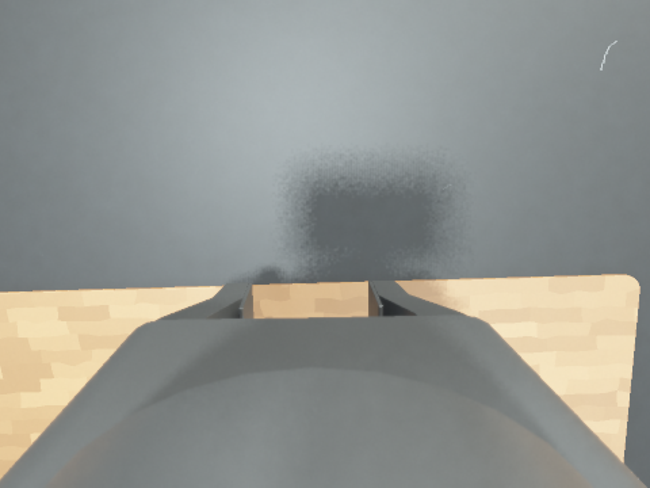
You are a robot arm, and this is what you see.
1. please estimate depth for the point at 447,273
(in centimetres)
~29.7 cm
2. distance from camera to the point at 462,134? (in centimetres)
~28.2 cm
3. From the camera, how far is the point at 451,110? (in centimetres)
~27.9 cm
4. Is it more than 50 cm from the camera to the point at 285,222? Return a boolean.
false
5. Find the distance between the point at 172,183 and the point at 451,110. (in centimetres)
~16.0 cm
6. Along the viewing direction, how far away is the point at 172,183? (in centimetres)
~28.2 cm
